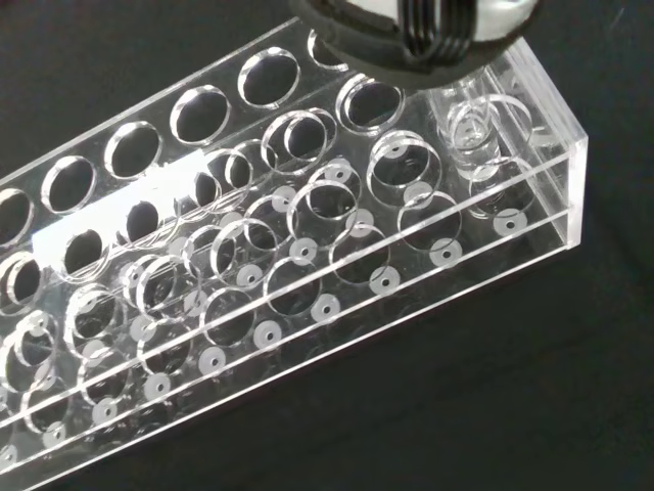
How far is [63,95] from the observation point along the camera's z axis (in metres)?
0.31

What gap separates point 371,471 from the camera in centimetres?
20.8

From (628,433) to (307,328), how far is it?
10.9 centimetres

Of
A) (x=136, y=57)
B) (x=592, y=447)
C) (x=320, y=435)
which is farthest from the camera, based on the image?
(x=136, y=57)

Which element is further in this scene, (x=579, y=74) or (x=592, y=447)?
(x=579, y=74)

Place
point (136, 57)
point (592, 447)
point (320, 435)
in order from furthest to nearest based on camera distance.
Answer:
point (136, 57) → point (320, 435) → point (592, 447)

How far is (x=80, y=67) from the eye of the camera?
0.32 m

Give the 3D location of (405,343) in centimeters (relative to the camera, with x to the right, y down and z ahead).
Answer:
(2.6, 3.4, 21.7)

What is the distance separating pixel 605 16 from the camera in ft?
0.76

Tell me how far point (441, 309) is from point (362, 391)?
1.56 inches

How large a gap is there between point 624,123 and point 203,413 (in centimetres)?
18.3

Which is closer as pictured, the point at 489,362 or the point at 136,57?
the point at 489,362

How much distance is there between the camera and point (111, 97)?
0.30 metres

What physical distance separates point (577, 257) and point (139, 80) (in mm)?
213

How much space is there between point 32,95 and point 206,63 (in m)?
0.10

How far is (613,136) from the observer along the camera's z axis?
0.22 m

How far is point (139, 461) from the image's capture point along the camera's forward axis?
0.24m

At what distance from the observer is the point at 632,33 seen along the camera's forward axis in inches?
8.93

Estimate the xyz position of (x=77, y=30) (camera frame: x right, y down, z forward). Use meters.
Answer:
(-0.131, -0.112, 0.327)

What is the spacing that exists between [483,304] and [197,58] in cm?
17.6

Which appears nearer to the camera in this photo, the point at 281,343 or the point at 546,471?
the point at 546,471

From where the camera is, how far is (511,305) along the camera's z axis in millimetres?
210

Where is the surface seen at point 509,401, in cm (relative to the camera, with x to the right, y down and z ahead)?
(5.7, 4.9, 20.0)
